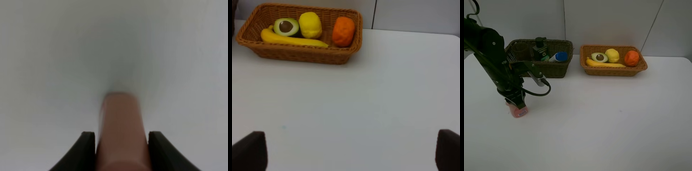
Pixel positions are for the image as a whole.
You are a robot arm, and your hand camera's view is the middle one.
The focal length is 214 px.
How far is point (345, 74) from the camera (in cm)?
53.7
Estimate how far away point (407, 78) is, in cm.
53.8
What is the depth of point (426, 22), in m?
0.653
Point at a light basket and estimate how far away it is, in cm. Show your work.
Position in the image: (303, 57)
Opposite edges: (240, 28), (362, 38)
Span in the image = √((362 − 240)² + (38 − 28)²) = 122 px
Real span ≈ 29.4 cm
Depth = focal length × real span / span in the image = 214 × 29.4 / 122 = 51.6 cm
